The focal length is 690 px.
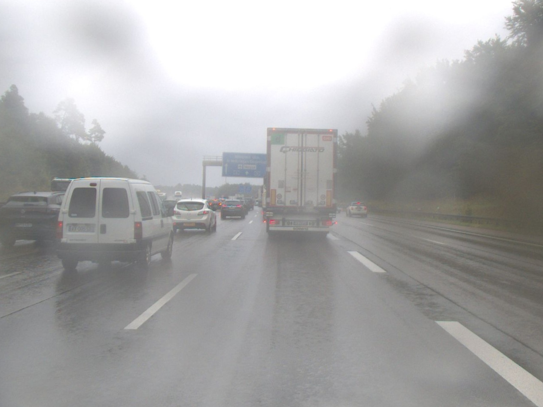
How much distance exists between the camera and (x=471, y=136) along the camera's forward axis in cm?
7786

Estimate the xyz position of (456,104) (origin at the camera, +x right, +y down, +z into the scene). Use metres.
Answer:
(19.63, -10.03, 72.72)

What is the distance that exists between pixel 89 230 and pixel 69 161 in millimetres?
1348

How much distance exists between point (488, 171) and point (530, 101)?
14482mm

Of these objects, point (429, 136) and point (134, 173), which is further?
point (429, 136)

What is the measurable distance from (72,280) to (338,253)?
13055mm

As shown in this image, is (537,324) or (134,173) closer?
(537,324)

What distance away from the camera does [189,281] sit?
1284 cm

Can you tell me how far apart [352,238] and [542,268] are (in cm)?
982

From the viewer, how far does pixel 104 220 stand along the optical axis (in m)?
14.0

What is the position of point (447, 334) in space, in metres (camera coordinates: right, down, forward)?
(2.04, 1.45, 7.98)

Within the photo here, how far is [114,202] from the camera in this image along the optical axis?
1405cm

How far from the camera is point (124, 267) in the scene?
45.6 ft

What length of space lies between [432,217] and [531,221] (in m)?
26.7

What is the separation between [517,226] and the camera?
42.8 metres

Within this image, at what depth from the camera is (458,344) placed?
24.3 feet

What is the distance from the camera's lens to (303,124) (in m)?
25.2

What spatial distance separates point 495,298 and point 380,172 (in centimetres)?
1401

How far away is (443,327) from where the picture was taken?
27.6 ft

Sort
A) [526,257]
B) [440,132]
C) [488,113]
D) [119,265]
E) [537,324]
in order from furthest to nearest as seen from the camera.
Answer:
1. [440,132]
2. [488,113]
3. [526,257]
4. [119,265]
5. [537,324]

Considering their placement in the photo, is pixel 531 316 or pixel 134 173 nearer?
pixel 531 316

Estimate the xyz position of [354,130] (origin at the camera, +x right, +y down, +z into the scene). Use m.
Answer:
(3.02, -2.54, 25.21)

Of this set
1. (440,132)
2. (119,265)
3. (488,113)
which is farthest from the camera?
(440,132)
